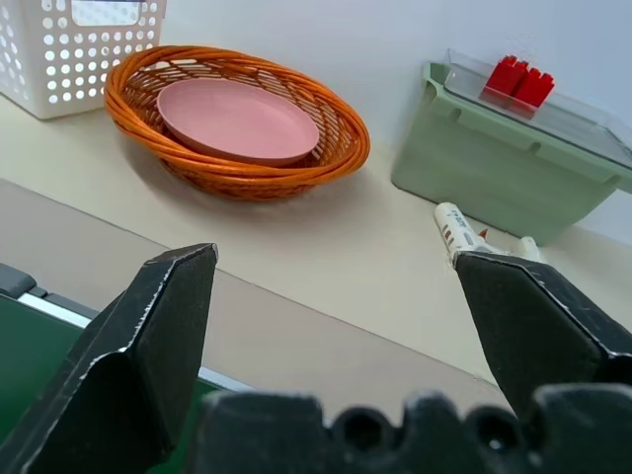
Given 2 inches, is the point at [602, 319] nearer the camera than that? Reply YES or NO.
NO
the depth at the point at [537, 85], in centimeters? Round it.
45
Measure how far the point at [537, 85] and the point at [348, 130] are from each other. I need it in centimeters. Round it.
22
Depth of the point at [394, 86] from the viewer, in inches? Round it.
21
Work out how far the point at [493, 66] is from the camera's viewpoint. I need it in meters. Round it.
0.51
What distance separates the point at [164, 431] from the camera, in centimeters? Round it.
7
